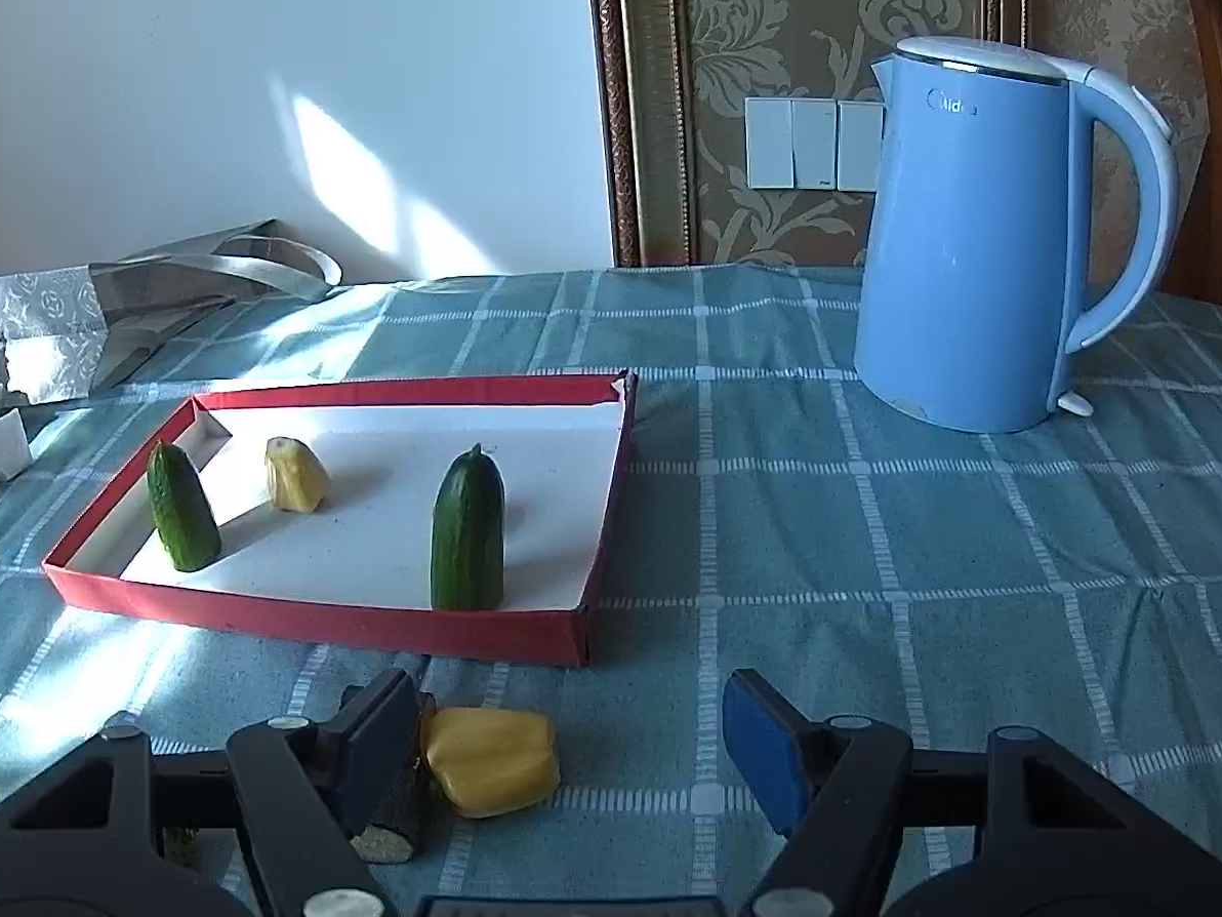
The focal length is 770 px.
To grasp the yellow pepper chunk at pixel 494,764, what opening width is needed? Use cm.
~4.7 centimeters.
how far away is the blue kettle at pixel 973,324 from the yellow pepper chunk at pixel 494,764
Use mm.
~360 millimeters.
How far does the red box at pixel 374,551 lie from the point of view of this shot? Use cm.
~39.7 centimeters.
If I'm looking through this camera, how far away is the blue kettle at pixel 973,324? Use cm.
~40.2 centimeters.
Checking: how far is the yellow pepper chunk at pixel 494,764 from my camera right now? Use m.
~0.269 meters.
